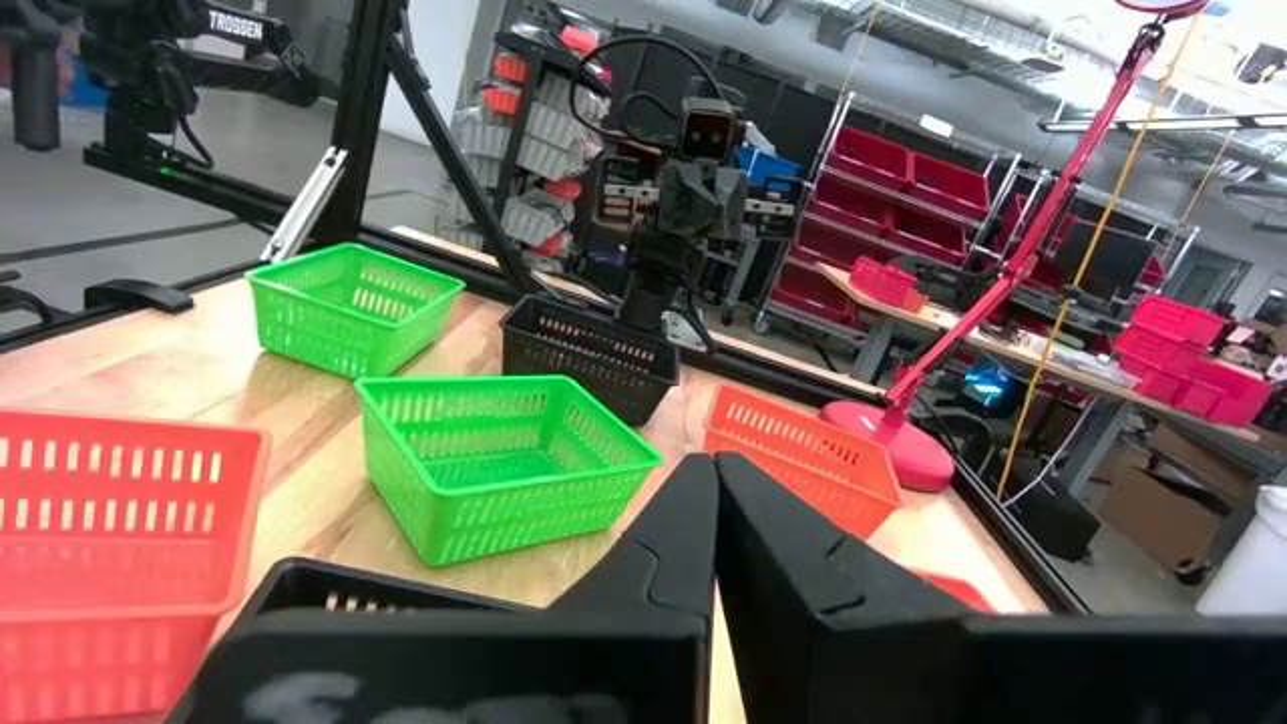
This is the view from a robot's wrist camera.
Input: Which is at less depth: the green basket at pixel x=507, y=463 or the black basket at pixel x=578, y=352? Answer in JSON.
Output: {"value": "green basket"}
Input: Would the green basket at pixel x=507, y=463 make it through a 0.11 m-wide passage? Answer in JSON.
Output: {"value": false}
